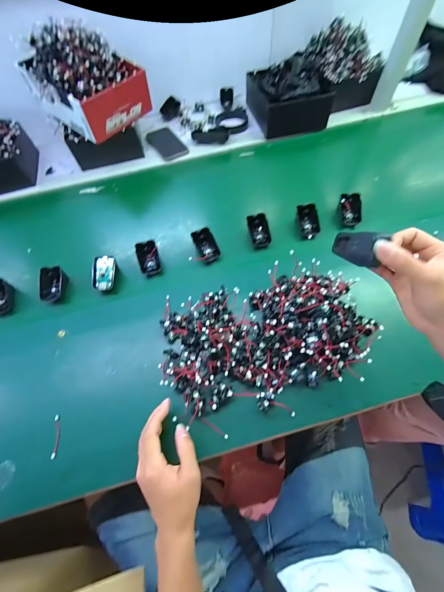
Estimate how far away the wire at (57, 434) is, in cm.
39.4
